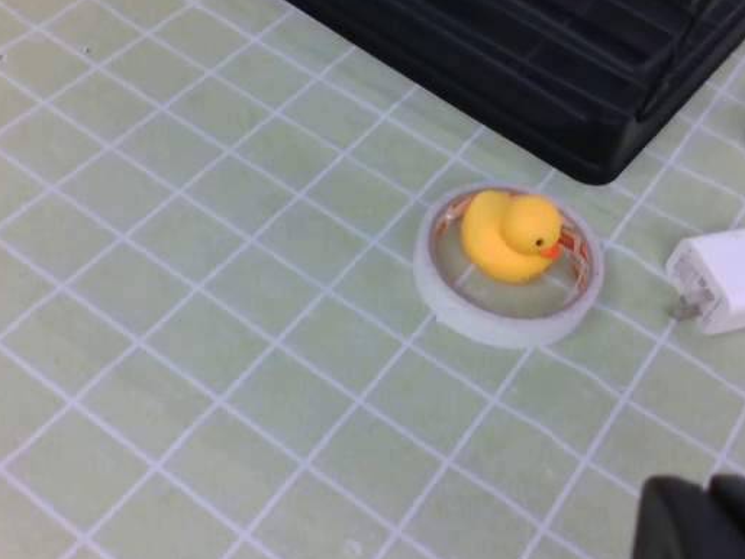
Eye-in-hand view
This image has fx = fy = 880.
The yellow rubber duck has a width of 0.04 m.
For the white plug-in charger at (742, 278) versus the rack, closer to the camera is the white plug-in charger.
